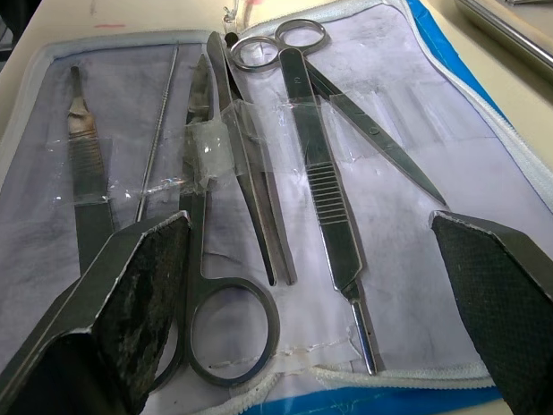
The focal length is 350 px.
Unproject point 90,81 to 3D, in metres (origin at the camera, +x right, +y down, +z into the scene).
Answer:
(-0.076, -0.051, 0.141)

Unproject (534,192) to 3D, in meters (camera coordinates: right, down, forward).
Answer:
(0.078, -0.004, 0.104)

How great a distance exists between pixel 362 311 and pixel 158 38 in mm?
148

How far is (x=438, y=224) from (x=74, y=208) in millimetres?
107

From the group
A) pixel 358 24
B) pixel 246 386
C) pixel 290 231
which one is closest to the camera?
pixel 246 386

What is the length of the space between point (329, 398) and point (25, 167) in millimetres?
117

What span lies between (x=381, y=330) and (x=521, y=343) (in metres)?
0.031

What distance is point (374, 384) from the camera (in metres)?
0.080

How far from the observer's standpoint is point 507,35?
0.148m

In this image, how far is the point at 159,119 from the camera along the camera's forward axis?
127 mm

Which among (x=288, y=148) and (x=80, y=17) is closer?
(x=288, y=148)

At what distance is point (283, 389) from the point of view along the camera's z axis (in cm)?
8.1

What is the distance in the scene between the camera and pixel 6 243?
0.098m

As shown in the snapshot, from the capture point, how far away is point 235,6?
0.180 meters

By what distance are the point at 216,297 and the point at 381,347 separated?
4.3 cm

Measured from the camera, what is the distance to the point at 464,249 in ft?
0.279

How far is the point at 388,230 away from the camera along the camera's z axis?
102mm

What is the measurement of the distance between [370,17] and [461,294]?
13.7 cm

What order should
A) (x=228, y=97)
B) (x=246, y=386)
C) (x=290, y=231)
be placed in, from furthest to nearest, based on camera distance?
(x=228, y=97), (x=290, y=231), (x=246, y=386)

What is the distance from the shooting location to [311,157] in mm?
117

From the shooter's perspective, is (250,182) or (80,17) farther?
(80,17)

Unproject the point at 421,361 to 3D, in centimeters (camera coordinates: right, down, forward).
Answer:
(3.4, 3.6, 8.3)
